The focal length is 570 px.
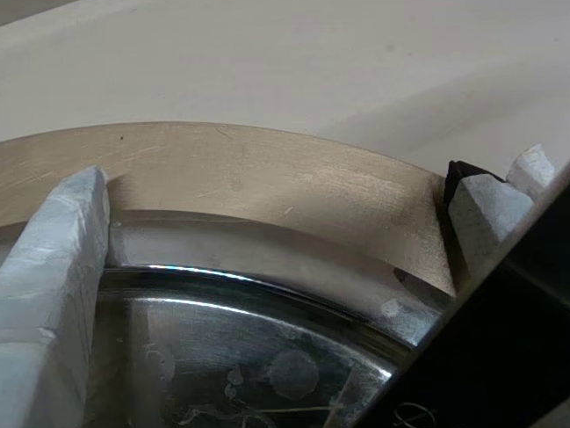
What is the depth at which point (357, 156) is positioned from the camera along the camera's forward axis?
5.18 inches

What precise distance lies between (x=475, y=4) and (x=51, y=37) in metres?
0.11

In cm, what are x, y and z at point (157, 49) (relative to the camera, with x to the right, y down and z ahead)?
(-3.3, -4.3, 14.4)

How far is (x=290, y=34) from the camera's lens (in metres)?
0.15

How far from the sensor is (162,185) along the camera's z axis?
0.13 metres

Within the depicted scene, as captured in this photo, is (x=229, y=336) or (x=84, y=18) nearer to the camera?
(x=229, y=336)

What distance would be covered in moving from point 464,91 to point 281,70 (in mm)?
46

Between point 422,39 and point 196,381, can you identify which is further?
point 422,39

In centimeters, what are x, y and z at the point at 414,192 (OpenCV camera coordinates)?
(2.8, -0.5, 12.9)

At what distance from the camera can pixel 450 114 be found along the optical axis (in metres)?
0.14

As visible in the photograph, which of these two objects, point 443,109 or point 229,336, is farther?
point 443,109

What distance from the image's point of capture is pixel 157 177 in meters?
0.13

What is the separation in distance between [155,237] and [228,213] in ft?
0.06

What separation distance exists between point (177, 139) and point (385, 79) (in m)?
0.05

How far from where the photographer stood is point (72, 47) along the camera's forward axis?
0.14 metres

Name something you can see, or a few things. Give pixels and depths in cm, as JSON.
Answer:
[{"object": "lid", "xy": [218, 364], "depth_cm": 11.5}]

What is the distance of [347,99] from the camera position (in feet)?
0.46

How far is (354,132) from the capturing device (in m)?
0.14
